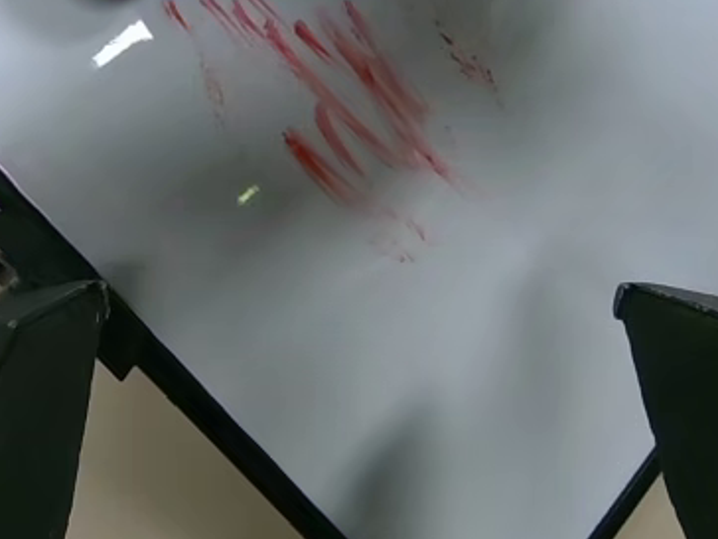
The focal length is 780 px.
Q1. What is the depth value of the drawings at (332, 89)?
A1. 13.4 cm

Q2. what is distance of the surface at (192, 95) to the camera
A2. 12.3 cm

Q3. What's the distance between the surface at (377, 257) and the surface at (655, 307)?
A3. 4.9 cm

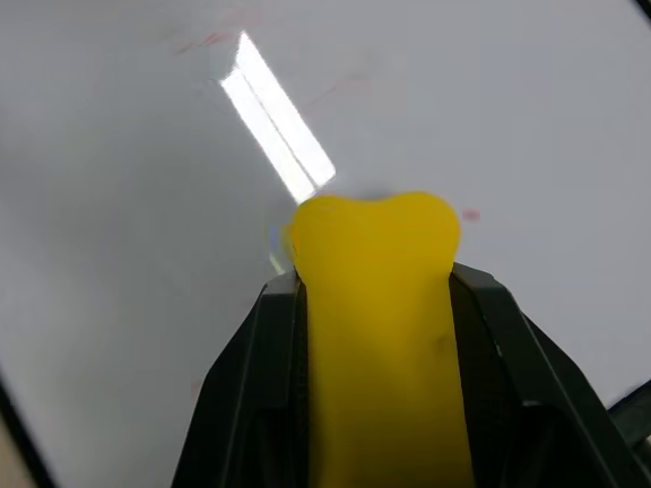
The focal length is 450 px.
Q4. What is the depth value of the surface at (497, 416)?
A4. 6.5 cm

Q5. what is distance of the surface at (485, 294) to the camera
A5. 7.9 cm

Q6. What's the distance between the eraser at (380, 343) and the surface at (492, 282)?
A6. 2.4 cm

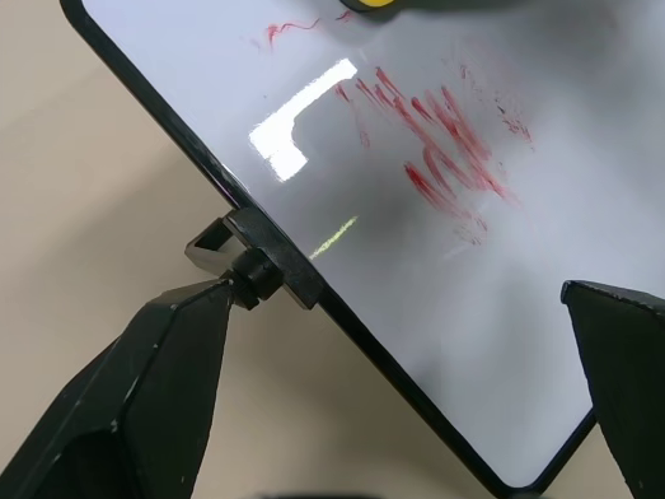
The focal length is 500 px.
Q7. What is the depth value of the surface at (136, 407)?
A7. 6.4 cm

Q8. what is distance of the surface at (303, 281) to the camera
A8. 12.7 cm

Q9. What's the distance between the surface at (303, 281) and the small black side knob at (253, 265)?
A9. 1.3 cm

